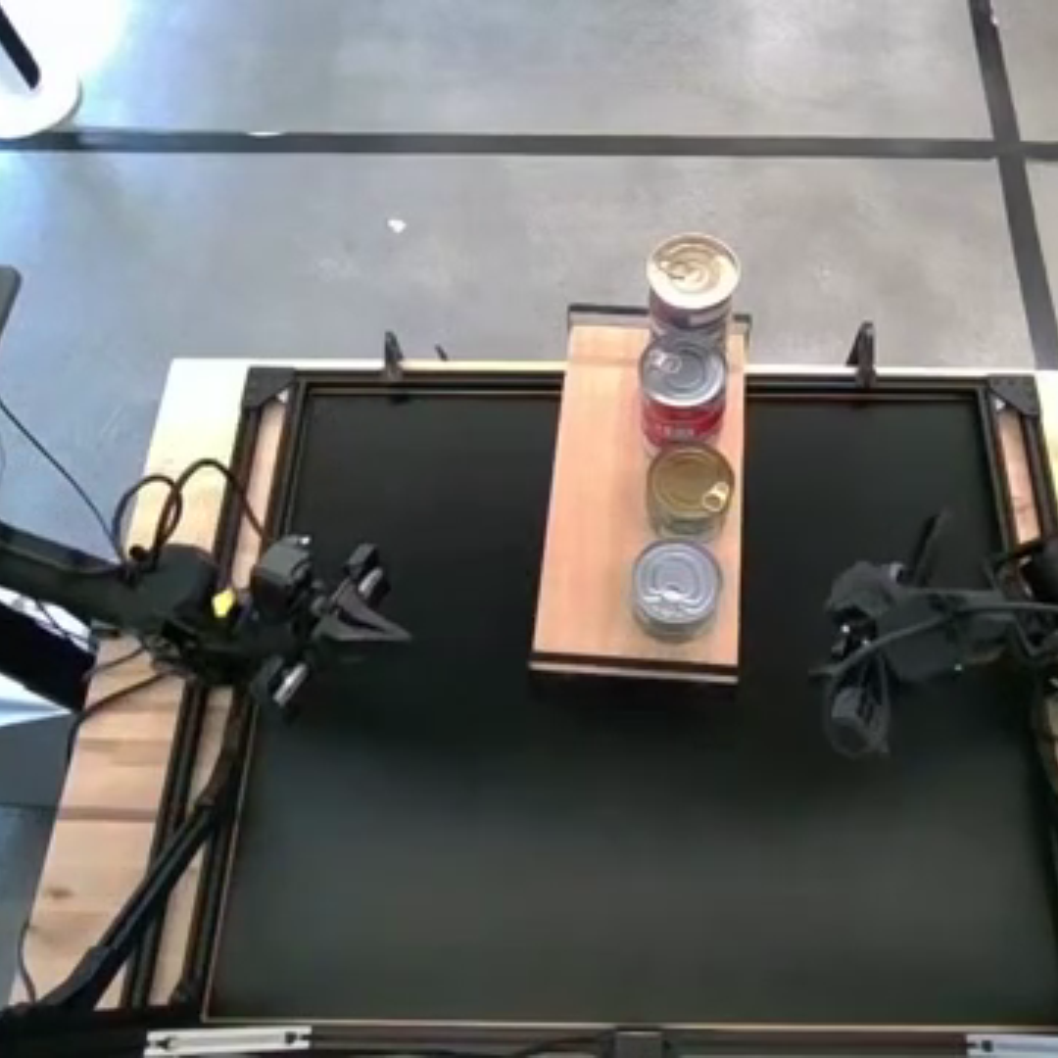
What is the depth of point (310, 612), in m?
0.814
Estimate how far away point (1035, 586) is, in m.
0.656
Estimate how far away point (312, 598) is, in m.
0.810
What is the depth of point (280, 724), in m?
0.750
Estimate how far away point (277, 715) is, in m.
0.744
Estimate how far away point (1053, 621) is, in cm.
64.8
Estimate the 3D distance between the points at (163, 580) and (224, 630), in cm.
8.1
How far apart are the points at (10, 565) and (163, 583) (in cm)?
17.3
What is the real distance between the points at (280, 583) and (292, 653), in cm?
6.9
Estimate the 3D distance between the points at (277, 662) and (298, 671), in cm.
3.4
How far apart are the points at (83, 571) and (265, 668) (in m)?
0.230
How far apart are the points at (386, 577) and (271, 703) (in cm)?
18.1
